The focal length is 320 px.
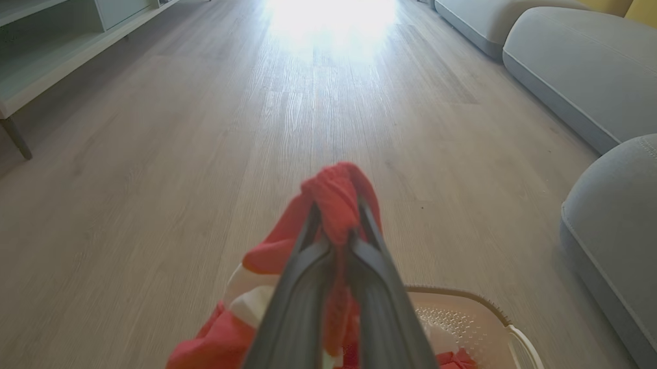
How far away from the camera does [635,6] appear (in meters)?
1.36

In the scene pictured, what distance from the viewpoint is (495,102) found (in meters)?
1.35

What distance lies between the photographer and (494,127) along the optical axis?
1.19 meters

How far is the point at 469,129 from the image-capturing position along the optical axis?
1169 millimetres

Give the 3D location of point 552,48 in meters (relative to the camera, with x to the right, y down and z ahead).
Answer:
(0.939, -0.570, 1.231)

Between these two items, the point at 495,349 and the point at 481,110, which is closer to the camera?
the point at 495,349

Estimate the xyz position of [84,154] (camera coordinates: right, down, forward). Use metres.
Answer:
(-0.709, -0.088, 0.952)

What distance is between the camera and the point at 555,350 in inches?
22.95

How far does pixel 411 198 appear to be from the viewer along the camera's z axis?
0.87m

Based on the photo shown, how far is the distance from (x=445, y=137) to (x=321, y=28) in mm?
1311

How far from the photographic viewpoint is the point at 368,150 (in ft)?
3.39

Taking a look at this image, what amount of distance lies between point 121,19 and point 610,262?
5.591ft

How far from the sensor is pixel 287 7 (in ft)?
7.62

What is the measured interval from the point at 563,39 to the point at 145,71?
175.0 cm

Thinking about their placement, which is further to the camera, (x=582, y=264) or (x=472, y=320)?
(x=582, y=264)

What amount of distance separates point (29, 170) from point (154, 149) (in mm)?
315

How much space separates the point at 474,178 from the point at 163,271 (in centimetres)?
85.4

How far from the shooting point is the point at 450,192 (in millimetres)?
901

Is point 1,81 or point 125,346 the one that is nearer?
point 125,346

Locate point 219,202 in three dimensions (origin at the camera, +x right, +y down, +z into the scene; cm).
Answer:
(-28.0, 4.4, 83.8)

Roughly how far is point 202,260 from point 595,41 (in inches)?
57.61

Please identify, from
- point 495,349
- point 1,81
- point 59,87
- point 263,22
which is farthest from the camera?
point 263,22

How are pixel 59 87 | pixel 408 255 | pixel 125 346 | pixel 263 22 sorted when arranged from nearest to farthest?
pixel 125 346
pixel 408 255
pixel 59 87
pixel 263 22
